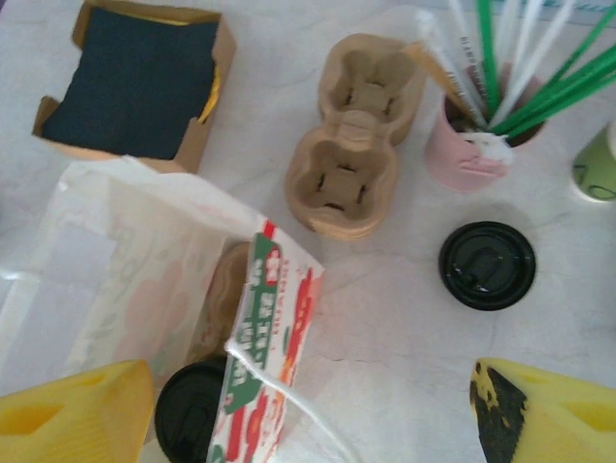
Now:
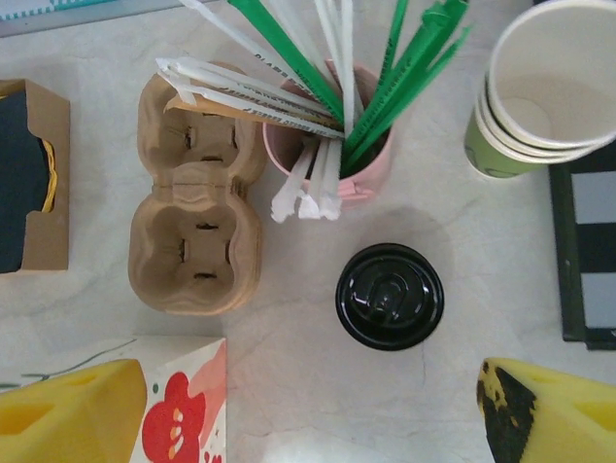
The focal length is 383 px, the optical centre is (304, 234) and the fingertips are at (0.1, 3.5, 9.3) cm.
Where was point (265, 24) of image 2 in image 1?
[485, 16]
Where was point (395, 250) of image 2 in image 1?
[505, 226]
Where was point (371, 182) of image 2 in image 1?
[503, 167]
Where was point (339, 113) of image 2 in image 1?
[495, 105]
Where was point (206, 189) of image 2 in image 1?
[370, 133]
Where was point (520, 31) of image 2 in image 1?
out of view
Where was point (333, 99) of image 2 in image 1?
[497, 92]
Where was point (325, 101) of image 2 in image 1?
[489, 92]
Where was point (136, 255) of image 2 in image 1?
[296, 168]
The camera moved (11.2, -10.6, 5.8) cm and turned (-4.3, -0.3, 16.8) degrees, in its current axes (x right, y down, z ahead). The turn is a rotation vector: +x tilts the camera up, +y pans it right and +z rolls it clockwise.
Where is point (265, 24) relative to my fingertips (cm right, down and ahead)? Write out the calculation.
Match in image 1: (485, 16)
Lens distortion: small
Corrected for the turn = (485, 16) rotated by (4.3, 0.3, -16.8) degrees = (418, -71)
Shift in x = 418 - 265 = 153 px
Pixels from centre = 418 - 304 = 114 px
Depth = (focal length * move right - pixels from centre * move ahead) / shift = (383 * 11.2 - 114 * 5.8) / 153 = (4289.6 - 661.2) / 153 = 3628.4 / 153 = 23.7 cm
Right of the camera = (x - centre x) * depth / focal length = (265 - 304) * 23.7 / 383 = -2.4 cm
Down from the camera = (y - centre y) * depth / focal length = (24 - 234) * 23.7 / 383 = -13.0 cm
Offset = (right, down, depth) - fingertips = (-2.4, -13.0, 23.7) - (0.1, 3.5, 9.3) = (-2.5, -16.5, 14.4) cm
Between the fingers? no
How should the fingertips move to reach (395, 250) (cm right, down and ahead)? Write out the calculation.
Match in image 1: (505, 226)
Lens distortion: small
Corrected for the turn = (505, 226) rotated by (4.3, 0.3, -16.8) degrees = (494, 139)
Shift in y = 139 - 250 = -111 px
Pixels from centre = 139 - 234 = -95 px
Depth = (focal length * move down - pixels from centre * move ahead) / shift = (383 * (-10.6) - (-95) * 5.8) / (-111) = (-4059.8 - (-551)) / (-111) = -3508.8 / (-111) = 31.6 cm
Right of the camera = (x - centre x) * depth / focal length = (395 - 304) * 31.6 / 383 = 7.5 cm
Down from the camera = (y - centre y) * depth / focal length = (250 - 234) * 31.6 / 383 = 1.3 cm
Offset = (right, down, depth) - fingertips = (7.5, 1.3, 31.6) - (0.1, 3.5, 9.3) = (7.4, -2.2, 22.3) cm
Between the fingers? no
